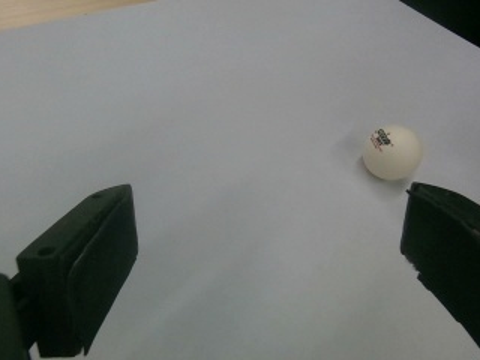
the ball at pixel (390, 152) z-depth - 22.2 cm
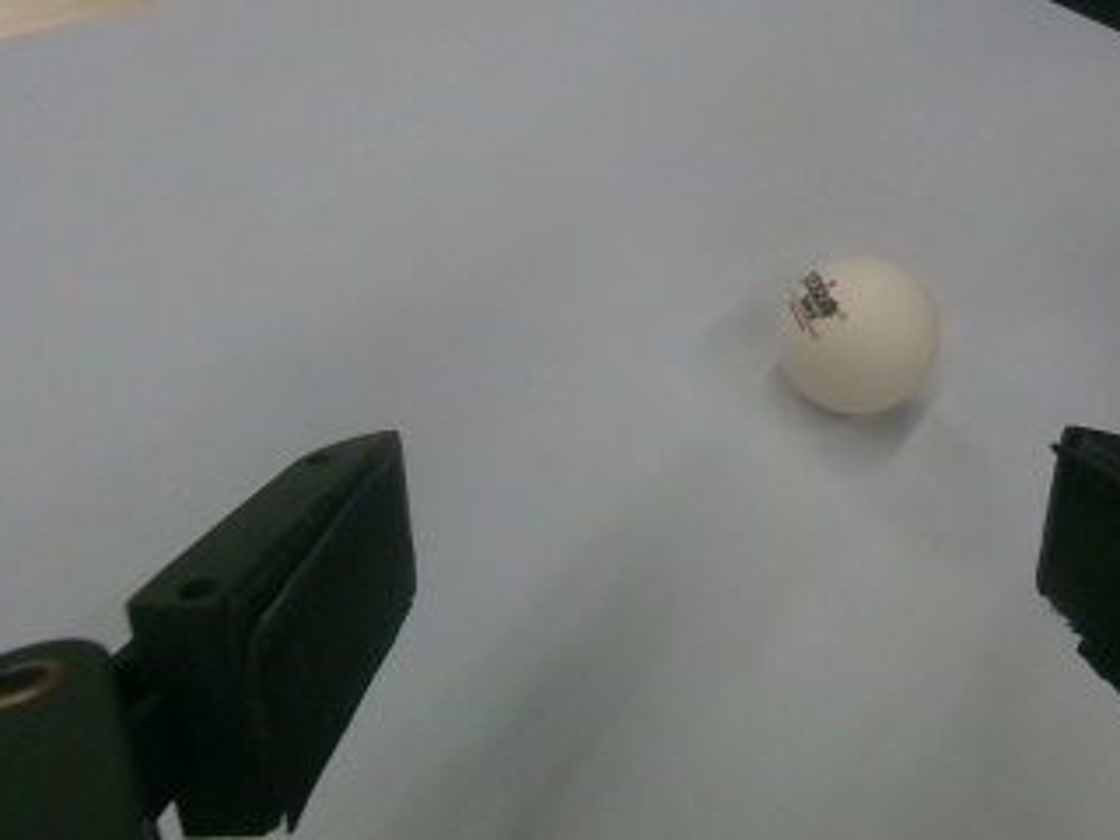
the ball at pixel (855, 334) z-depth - 17.6 cm
